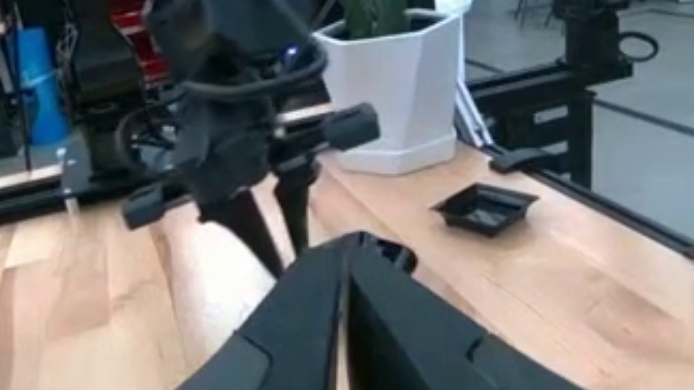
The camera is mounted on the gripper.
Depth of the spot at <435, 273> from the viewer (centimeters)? 50.4
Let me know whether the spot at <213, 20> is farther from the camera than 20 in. no
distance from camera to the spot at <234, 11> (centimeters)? 36.7
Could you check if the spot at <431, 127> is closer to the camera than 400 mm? no
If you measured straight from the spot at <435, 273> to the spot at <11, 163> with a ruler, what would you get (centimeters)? 182.6
